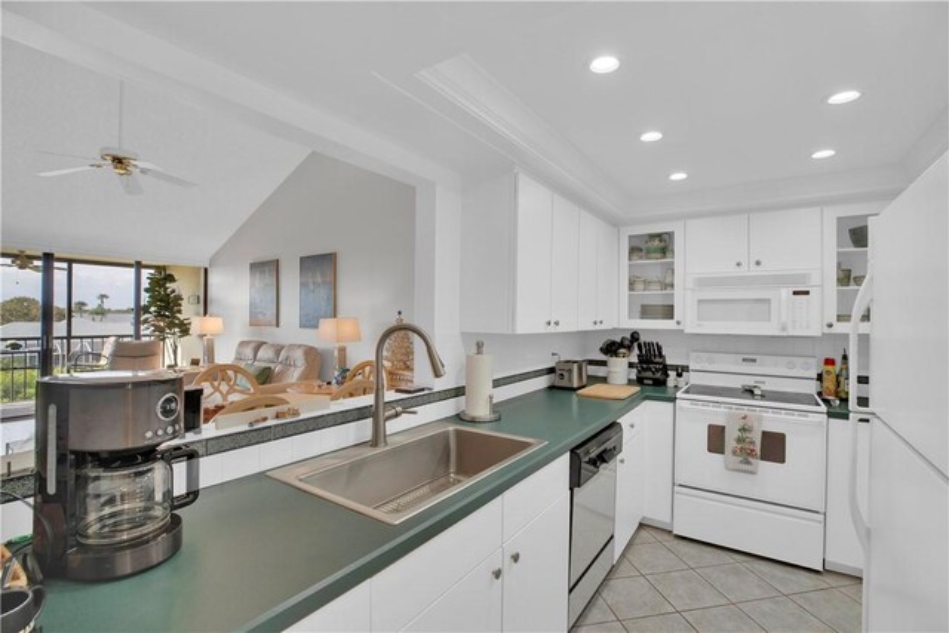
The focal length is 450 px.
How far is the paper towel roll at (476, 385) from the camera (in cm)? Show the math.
Edges: (479, 354), (477, 417)
Actual span ≈ 30.6 cm
Apparent span = √((479 - 477)² + (417 - 354)²) = 63 px
Distance from the camera = focal length · actual span / apparent span = 450 · 30.6 / 63 = 218.6 cm
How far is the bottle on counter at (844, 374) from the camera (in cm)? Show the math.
Edges: (843, 348), (843, 401)
Actual span ≈ 32.7 cm
Apparent span = 401 - 348 = 53 px
Distance from the camera = focal length · actual span / apparent span = 450 · 32.7 / 53 = 277.6 cm
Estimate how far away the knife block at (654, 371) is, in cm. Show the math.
Edges: (635, 374), (669, 374)
Actual span ≈ 25.1 cm
Apparent span = 669 - 635 = 34 px
Distance from the camera = focal length · actual span / apparent span = 450 · 25.1 / 34 = 332.2 cm
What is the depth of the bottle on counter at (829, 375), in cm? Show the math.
Edges: (828, 356), (828, 399)
Actual span ≈ 26.5 cm
Apparent span = 399 - 356 = 43 px
Distance from the camera = focal length · actual span / apparent span = 450 · 26.5 / 43 = 277.3 cm
